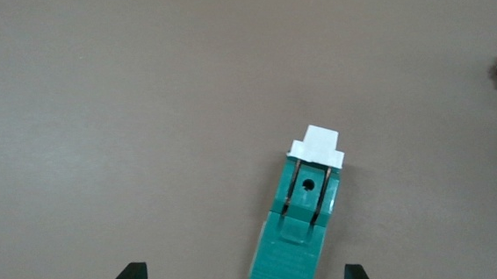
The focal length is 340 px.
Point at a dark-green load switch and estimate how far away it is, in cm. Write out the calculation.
Position in the image: (292, 235)
Edges: (267, 216), (325, 232)
Size in pixels = √((325 − 267)² + (232 − 216)²) = 60 px
True size ≈ 4.3 cm
Distance from the camera = focal length × true size / size in pixels = 340 × 4.3 / 60 = 24.4 cm
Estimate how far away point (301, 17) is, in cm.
34.1
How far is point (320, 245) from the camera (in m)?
0.245
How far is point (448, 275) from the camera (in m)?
0.267
